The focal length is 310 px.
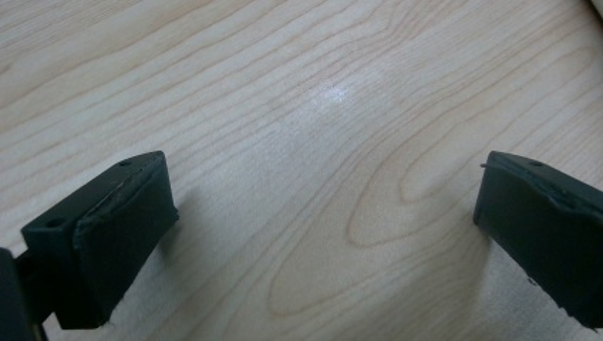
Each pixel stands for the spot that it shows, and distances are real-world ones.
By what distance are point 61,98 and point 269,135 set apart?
0.254ft

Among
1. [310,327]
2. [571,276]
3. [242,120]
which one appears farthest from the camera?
[242,120]

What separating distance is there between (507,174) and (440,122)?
1.56 inches

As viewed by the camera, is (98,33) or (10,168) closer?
(10,168)

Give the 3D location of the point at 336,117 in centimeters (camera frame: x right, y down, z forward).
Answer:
(1.2, -1.9, 10.9)

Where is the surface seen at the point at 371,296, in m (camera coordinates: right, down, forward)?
(0.020, 0.035, 0.087)

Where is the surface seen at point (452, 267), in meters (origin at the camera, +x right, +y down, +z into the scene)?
(0.044, 0.028, 0.090)

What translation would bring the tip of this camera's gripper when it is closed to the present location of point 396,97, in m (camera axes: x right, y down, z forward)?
(0.025, -0.029, 0.001)

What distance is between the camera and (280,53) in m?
0.12

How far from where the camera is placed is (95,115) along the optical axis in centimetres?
10.8

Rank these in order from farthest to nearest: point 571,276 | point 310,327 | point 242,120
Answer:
1. point 242,120
2. point 310,327
3. point 571,276

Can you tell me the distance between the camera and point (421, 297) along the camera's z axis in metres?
0.09

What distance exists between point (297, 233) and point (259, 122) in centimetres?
4.1

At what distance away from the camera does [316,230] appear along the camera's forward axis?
94 millimetres

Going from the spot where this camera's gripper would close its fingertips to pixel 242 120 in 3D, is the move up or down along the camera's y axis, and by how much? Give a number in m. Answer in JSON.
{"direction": "up", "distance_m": 0.020}

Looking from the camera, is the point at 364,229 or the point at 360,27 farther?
the point at 360,27

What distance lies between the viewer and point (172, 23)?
4.92 inches

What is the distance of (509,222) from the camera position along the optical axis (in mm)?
74

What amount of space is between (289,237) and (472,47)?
0.10 metres

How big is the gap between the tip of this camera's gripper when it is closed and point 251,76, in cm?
4.7

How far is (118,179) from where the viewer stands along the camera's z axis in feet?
0.22

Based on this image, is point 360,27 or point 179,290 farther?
point 360,27

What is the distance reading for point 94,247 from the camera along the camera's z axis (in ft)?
0.18

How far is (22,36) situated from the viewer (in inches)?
4.78

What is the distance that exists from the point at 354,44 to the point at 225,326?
108 millimetres

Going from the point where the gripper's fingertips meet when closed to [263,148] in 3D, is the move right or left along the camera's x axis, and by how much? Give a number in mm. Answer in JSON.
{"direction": "left", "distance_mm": 23}

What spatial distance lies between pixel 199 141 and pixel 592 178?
131mm
